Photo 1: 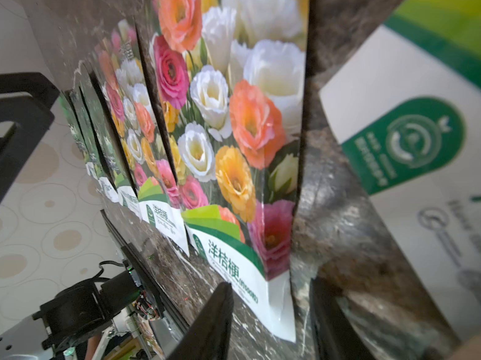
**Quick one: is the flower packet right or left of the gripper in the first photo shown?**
Left

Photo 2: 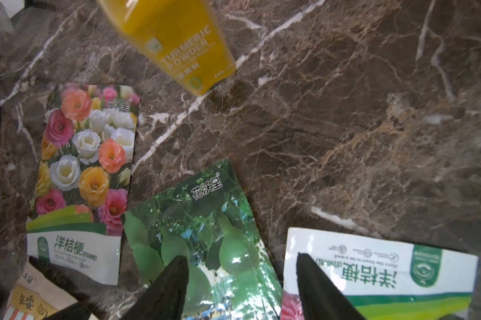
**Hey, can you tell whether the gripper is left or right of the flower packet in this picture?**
Right

